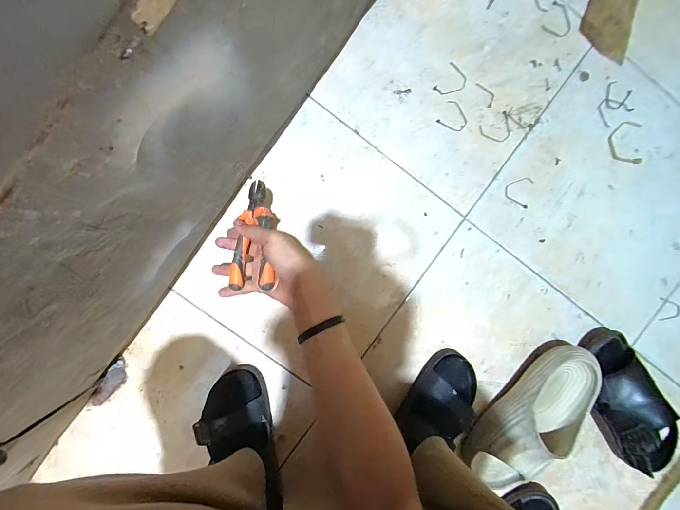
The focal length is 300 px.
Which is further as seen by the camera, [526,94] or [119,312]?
[526,94]

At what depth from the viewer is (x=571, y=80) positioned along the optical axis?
1.786ft

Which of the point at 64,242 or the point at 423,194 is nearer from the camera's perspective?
the point at 64,242

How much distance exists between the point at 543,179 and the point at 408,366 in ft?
1.340

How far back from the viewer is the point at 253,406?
481 millimetres

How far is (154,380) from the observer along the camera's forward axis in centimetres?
51.4

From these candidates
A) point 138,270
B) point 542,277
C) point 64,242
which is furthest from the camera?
point 542,277

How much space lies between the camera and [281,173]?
0.513 m

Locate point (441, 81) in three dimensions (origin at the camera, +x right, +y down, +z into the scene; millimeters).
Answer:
(176, -302, 524)

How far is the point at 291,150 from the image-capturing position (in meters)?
0.513

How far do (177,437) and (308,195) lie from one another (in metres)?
0.472

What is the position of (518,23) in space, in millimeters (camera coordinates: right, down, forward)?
(308, -399, 521)

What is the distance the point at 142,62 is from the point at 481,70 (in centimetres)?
54.2

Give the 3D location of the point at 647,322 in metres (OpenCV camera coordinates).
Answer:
(0.588, 0.129, 0.579)

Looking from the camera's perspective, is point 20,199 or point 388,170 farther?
point 388,170

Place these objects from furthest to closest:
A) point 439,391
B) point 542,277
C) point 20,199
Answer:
point 542,277 > point 439,391 > point 20,199

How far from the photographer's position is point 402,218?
1.736ft

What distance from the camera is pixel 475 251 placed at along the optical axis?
1.760 ft

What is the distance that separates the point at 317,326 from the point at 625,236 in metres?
0.605

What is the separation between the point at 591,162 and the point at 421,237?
0.340 metres

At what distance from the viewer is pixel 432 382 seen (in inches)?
19.77

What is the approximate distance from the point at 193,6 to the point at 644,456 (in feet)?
2.856

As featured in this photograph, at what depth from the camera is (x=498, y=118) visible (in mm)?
534
